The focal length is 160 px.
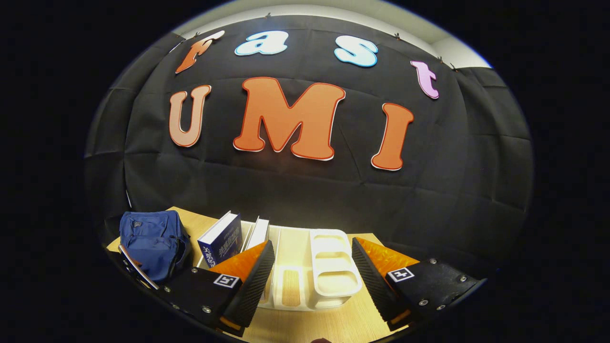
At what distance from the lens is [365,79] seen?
41.4cm

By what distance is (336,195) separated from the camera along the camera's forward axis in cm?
56.4

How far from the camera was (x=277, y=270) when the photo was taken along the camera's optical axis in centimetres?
37.4

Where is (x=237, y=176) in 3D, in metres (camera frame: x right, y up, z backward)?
(-0.262, -0.002, -0.529)

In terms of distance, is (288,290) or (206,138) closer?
(288,290)

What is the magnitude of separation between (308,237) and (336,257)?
0.097 m

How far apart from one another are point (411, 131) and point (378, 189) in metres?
0.303

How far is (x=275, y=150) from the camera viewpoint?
49.2 cm

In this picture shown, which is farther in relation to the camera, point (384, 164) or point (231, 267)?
point (384, 164)

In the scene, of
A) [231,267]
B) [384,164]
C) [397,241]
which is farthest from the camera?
[397,241]

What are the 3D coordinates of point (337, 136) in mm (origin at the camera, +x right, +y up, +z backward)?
(100, 148, -482)

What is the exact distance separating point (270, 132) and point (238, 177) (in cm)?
22.4

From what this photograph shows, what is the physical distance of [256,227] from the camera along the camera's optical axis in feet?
0.970

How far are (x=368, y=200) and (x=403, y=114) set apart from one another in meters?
0.417

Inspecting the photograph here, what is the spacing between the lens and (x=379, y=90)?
42.6cm

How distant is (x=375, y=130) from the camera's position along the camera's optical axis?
1.558 ft

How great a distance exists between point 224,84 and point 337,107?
1.406 feet

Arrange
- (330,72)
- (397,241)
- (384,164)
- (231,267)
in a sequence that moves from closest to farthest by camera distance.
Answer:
(231,267) → (330,72) → (384,164) → (397,241)

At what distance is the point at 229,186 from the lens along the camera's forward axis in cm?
54.7

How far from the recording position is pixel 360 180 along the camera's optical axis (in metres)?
0.540

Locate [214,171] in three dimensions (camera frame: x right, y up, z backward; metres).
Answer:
(-0.366, 0.019, -0.521)

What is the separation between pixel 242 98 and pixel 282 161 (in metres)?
0.298

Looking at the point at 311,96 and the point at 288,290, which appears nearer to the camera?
the point at 288,290
